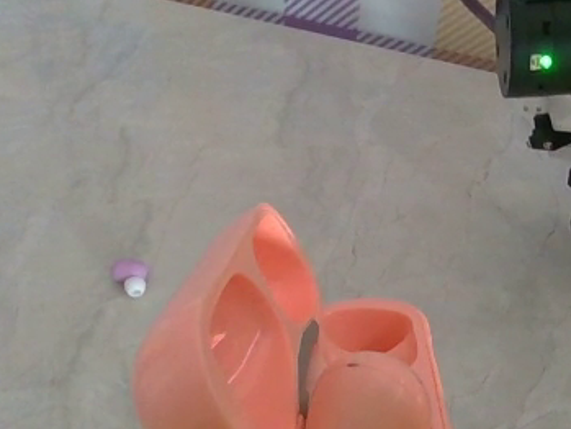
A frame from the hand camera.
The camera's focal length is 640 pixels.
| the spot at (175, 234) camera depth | 43.7 cm. |
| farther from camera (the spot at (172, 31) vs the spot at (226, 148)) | The spot at (172, 31). |
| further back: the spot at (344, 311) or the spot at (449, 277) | The spot at (449, 277). |
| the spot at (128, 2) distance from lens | 72.2 cm. |
